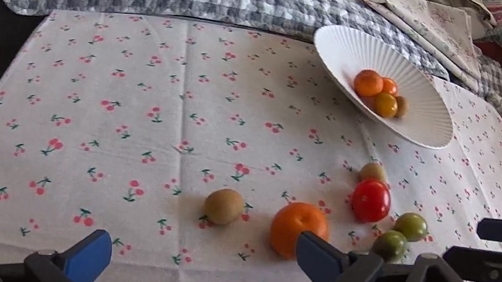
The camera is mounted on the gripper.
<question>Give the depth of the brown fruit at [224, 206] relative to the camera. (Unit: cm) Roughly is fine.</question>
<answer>About 22 centimetres.</answer>
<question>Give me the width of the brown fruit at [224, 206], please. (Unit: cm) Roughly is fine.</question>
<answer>About 3 centimetres.</answer>
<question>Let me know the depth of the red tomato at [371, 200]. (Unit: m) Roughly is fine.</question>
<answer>About 0.24 metres.</answer>
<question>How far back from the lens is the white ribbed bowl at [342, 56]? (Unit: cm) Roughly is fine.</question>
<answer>About 37 centimetres.</answer>
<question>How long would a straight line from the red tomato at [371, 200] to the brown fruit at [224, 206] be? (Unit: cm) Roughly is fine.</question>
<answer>About 13 centimetres.</answer>
